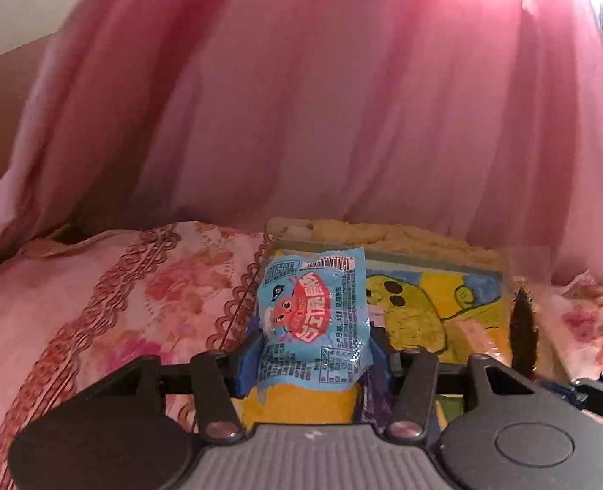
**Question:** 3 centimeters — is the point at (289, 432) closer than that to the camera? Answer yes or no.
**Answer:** No.

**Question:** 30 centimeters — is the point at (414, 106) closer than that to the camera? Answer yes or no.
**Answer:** No.

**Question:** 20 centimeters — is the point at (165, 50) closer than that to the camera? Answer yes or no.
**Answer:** No.

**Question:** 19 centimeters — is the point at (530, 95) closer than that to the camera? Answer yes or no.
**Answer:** No.

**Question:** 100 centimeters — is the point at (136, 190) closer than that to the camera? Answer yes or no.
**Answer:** Yes.

